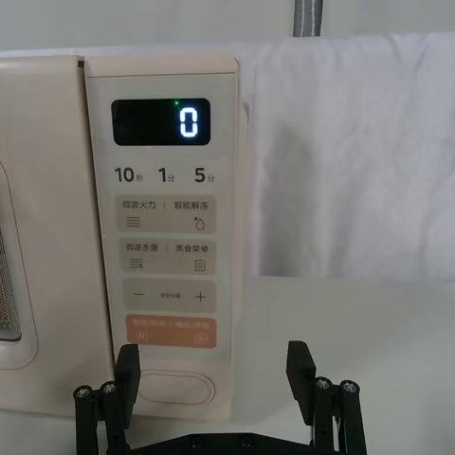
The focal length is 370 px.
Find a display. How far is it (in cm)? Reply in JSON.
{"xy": [142, 122], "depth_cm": 19.8}
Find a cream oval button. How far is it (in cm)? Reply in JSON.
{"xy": [170, 388], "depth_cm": 25.8}
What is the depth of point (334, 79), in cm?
49.6
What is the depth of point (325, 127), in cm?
52.0
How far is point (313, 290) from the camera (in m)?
0.469
